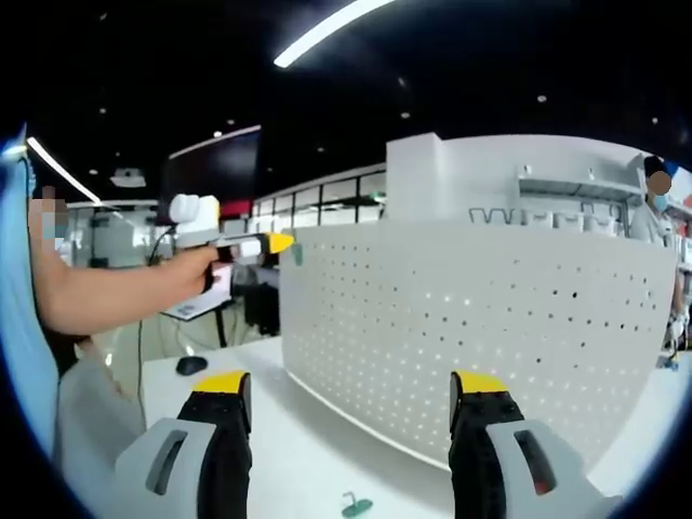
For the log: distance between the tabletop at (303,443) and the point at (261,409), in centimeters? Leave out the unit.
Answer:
13.0
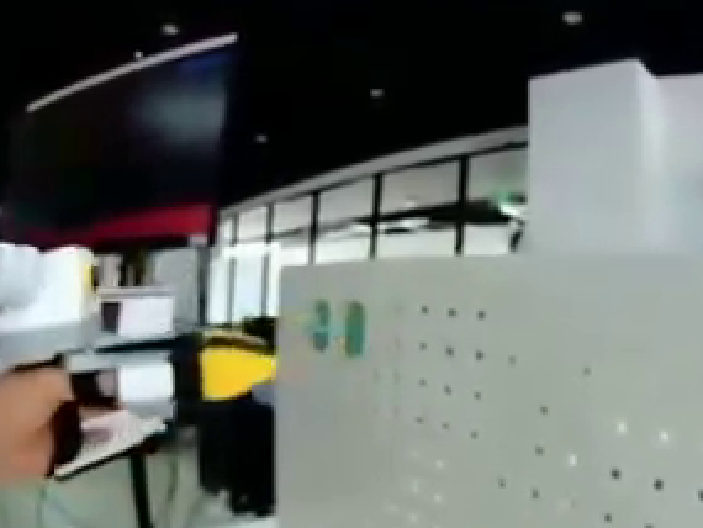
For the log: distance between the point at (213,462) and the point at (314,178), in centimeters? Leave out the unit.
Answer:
335.1
